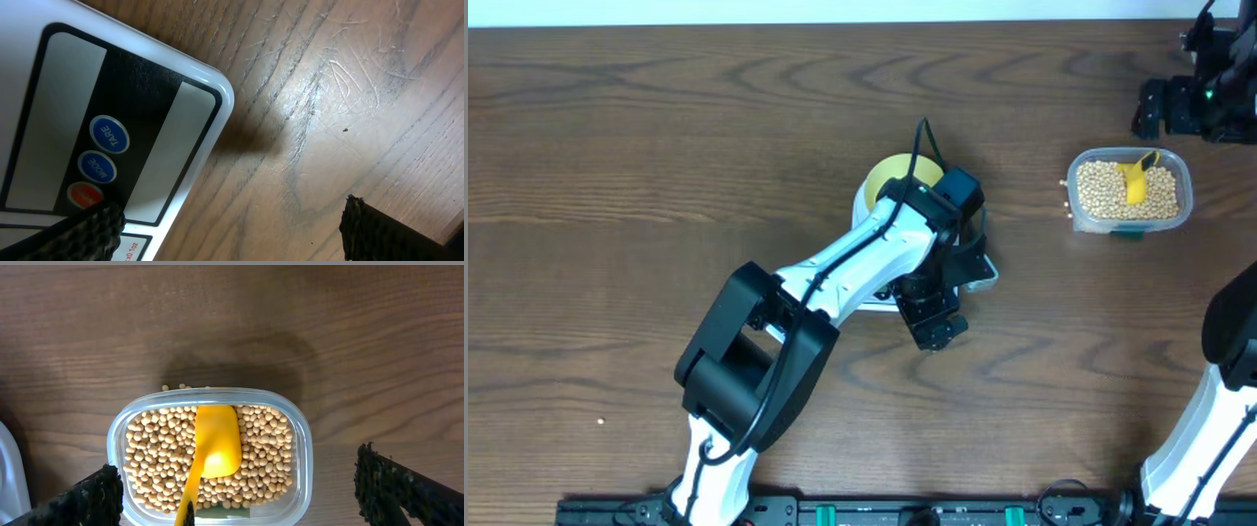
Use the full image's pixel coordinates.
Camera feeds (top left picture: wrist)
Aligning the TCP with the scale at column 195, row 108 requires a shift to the left.
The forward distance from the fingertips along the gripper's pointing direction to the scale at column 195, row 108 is 1 cm.
